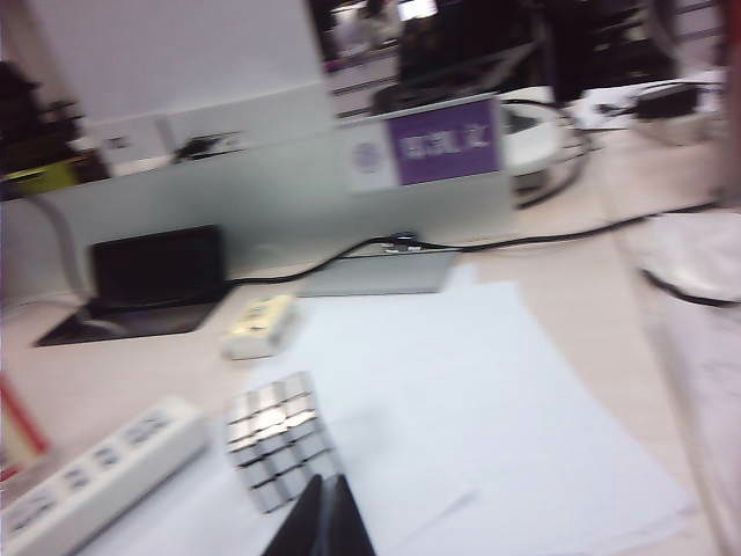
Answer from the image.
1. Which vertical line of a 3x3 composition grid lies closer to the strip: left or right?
left
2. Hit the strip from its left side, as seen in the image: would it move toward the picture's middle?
yes
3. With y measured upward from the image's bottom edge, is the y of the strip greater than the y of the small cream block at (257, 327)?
no
